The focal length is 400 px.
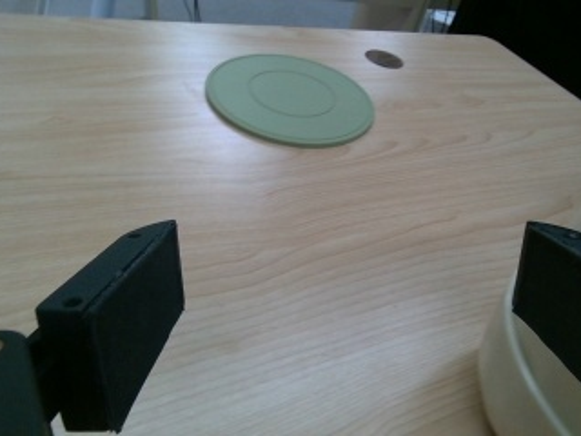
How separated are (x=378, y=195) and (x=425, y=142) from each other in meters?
0.101

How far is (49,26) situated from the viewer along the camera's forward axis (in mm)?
395

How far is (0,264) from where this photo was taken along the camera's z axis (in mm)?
214

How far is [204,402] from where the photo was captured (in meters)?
0.181

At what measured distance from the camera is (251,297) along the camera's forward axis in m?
0.222

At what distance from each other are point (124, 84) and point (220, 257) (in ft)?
0.663

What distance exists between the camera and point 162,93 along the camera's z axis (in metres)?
0.345

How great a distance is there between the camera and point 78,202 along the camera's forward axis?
249mm

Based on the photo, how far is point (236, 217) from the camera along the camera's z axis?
26.1cm

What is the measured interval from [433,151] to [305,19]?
195.7 cm

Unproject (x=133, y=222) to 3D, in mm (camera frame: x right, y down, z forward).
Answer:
(-95, 3, 245)

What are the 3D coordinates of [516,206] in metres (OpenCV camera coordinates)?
(0.189, -0.010, 0.316)

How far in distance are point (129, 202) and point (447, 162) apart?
0.261 m

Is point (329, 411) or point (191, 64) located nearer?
point (329, 411)

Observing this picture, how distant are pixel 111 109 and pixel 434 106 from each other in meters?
0.313

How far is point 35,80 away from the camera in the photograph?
0.329 m

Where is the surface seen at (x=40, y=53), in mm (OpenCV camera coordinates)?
(-219, -145, 358)

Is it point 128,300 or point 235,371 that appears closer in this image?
point 128,300

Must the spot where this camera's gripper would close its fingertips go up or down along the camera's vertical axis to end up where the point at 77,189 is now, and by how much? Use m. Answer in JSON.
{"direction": "up", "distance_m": 0.025}

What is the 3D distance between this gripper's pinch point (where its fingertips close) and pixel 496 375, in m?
0.106

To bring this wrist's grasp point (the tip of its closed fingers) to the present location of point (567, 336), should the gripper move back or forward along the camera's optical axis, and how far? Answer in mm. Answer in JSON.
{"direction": "back", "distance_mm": 37}

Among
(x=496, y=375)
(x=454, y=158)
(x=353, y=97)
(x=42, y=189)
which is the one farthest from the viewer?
(x=353, y=97)

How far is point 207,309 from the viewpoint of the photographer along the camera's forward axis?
0.212 meters

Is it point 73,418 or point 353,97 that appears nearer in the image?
point 73,418

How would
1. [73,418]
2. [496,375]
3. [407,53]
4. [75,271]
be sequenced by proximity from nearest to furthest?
1. [73,418]
2. [496,375]
3. [75,271]
4. [407,53]

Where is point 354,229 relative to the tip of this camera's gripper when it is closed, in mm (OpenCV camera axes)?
(28, 1, 157)

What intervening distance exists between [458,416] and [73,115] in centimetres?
32.5
